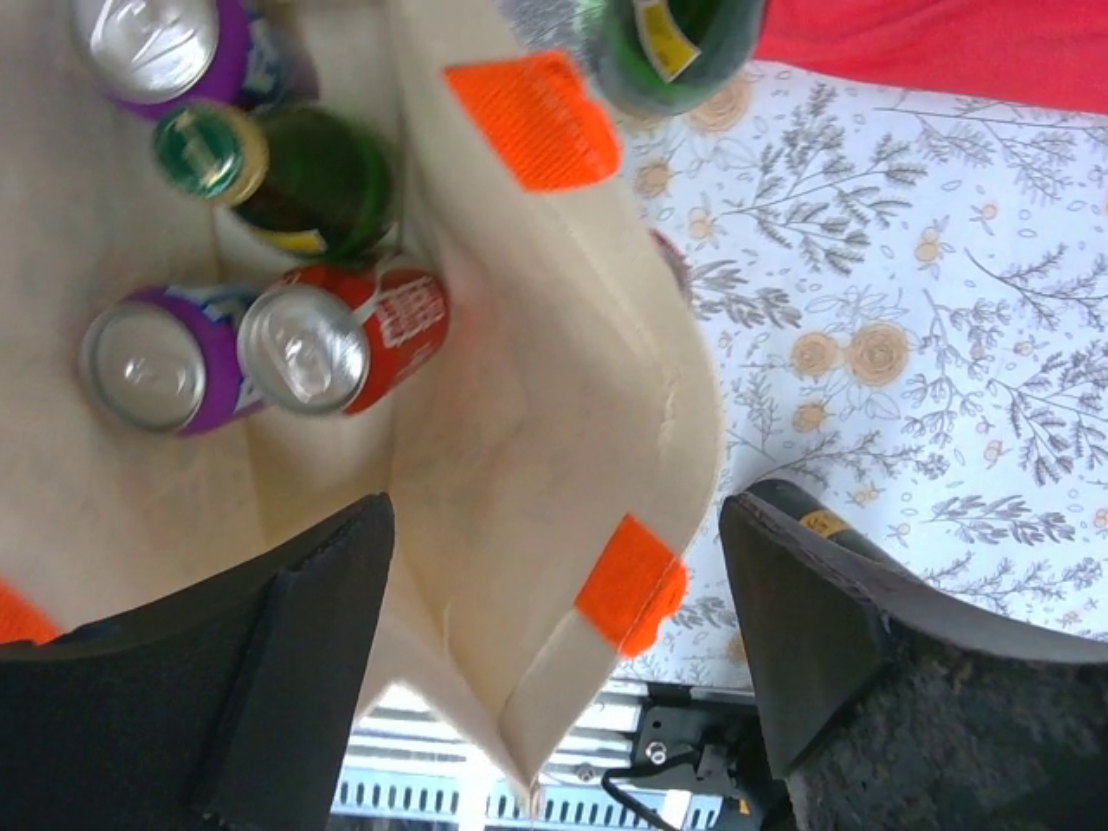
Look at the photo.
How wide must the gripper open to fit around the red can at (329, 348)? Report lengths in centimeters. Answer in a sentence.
To grasp the red can at (329, 348), the gripper must open about 6.0 cm.
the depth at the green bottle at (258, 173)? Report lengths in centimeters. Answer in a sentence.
Seen from the camera, the green bottle at (258, 173) lies at a depth of 20.0 cm.
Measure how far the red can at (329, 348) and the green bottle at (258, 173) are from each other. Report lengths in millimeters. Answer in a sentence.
A string stretched from the red can at (329, 348) to the green bottle at (258, 173) would measure 84 mm.
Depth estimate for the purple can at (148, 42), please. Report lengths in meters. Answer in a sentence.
From the lens, the purple can at (148, 42) is about 0.244 m away.
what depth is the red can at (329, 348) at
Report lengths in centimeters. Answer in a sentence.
The z-distance from the camera to the red can at (329, 348) is 27.1 cm.
